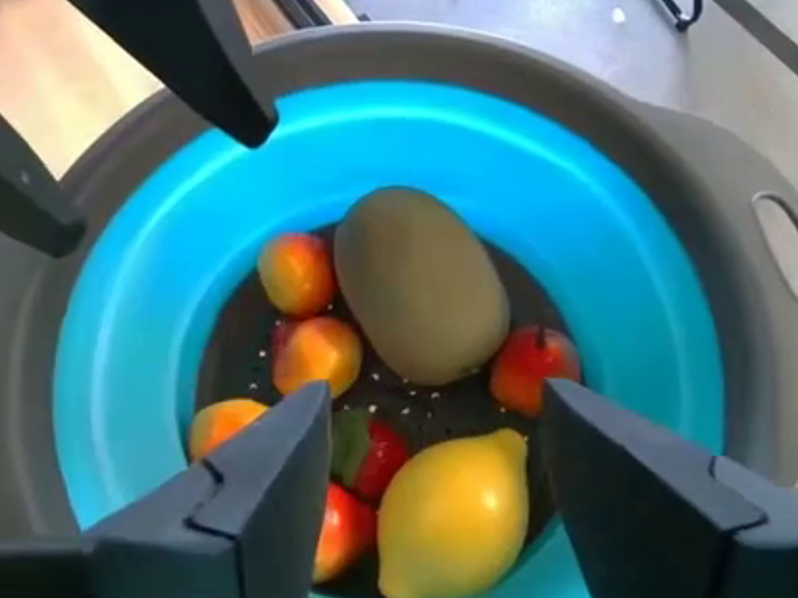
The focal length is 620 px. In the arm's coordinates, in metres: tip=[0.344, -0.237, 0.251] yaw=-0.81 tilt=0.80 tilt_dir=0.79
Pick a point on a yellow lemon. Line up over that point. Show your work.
Yellow lemon: at (454, 506)
Going straight down, the gripper lands at: (433, 475)
Offset right in the image ≈ 0.007 m
Offset up in the image ≈ -0.009 m
Image right, in the arm's axes = (cos(yaw), sin(yaw)) = (cos(-0.81), sin(-0.81)) = (0.689, -0.724)
Image up, in the arm's axes = (-sin(yaw), cos(yaw)) = (0.724, 0.689)
Move = offset right × image right + offset up × image up = 0.007 × (0.689, -0.724) + (-0.009) × (0.724, 0.689) = (-0.002, -0.011) m
Goal = tip + move = (0.344, -0.237) + (-0.002, -0.011) = (0.342, -0.248) m
Distance to move = √((-0.002)² + (-0.011)²) = 0.011 m
Lined up before moving (within 0.02 m)? 0.011 < 0.02, so yes
